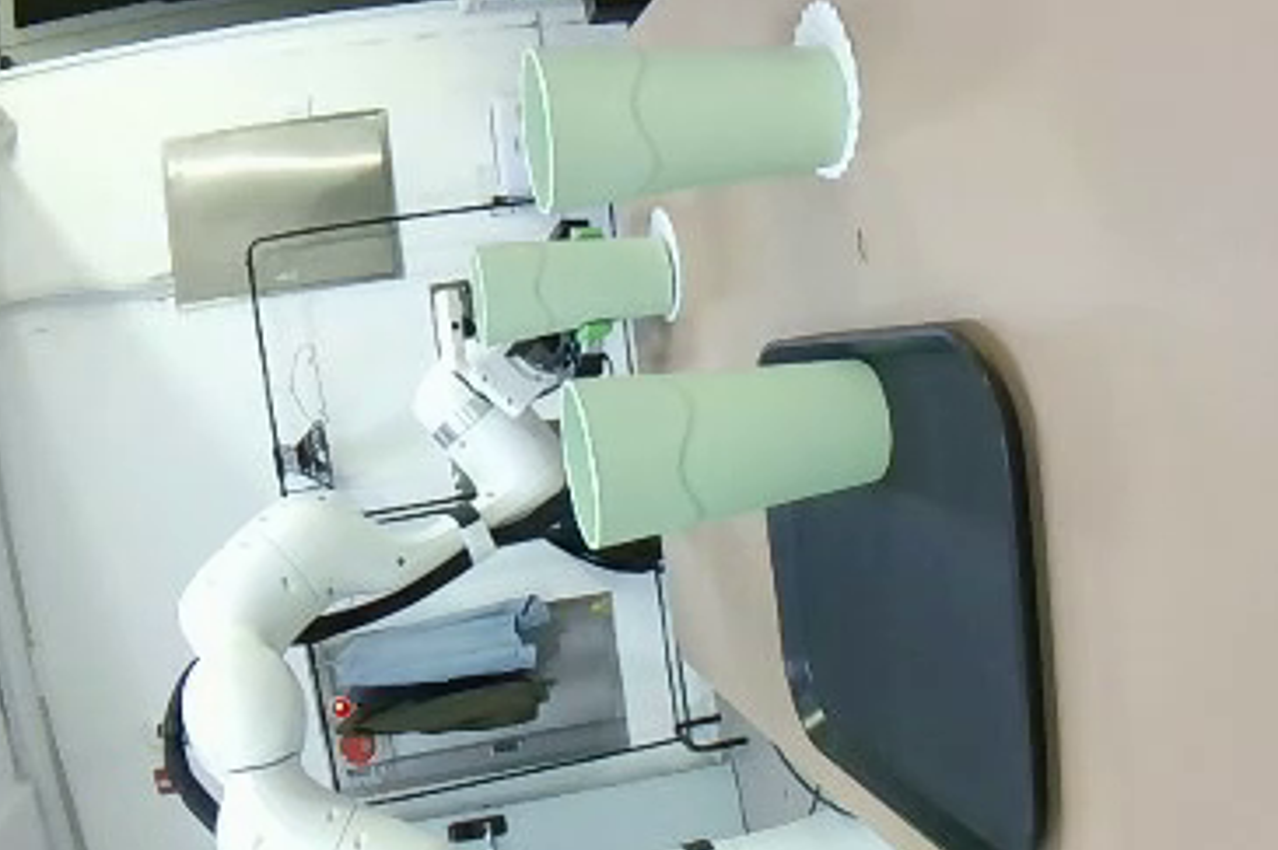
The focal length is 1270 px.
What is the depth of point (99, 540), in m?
4.03
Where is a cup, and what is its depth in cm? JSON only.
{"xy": [667, 452], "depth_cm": 60.4}
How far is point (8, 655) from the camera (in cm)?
381.3
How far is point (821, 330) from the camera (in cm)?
72.6
